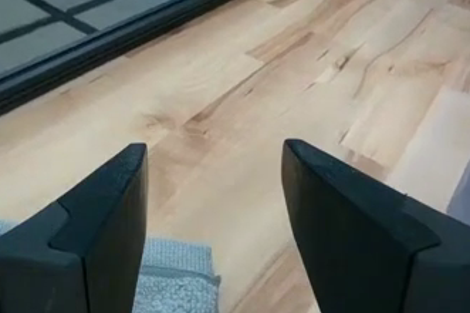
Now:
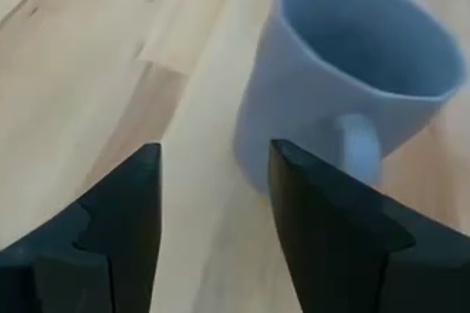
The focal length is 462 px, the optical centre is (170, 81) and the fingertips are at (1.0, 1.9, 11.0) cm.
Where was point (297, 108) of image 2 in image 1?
out of view
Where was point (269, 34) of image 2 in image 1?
out of view
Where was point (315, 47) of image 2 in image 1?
out of view
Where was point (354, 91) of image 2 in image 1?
out of view
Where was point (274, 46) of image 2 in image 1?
out of view
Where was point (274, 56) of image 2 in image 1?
out of view
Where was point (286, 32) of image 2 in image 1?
out of view
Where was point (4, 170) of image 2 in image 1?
[221, 211]
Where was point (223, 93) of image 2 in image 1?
[426, 191]
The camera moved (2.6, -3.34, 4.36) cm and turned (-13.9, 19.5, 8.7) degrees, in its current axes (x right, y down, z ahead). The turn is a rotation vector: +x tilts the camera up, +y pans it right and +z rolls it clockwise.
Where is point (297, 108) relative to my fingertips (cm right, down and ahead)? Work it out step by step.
Match in image 1: out of view, so can't triangulate
Estimated depth ≈ 19.4 cm
Right of the camera = (x − centre x) × depth ÷ focal length = (297 − 170) × 19.4 ÷ 462 = 5.3 cm
Down from the camera = (y − centre y) × depth ÷ focal length = (108 − 81) × 19.4 ÷ 462 = 1.1 cm
Offset = (right, down, depth) − fingertips = (5.3, 1.1, 19.4) − (1.0, 1.9, 11.0) = (4.3, -0.8, 8.4) cm
Is that point where the fingertips would close? no
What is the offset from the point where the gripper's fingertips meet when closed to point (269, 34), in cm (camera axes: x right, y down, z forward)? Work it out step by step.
Match in image 1: out of view, so can't triangulate
Estimated depth ≈ 20.3 cm
Right of the camera = (x − centre x) × depth ÷ focal length = (269 − 170) × 20.3 ÷ 462 = 4.4 cm
Down from the camera = (y − centre y) × depth ÷ focal length = (34 − 81) × 20.3 ÷ 462 = -2.1 cm
Offset = (right, down, depth) − fingertips = (4.4, -2.1, 20.3) − (1.0, 1.9, 11.0) = (3.4, -4.0, 9.3) cm
Is that point where the fingertips would close? no
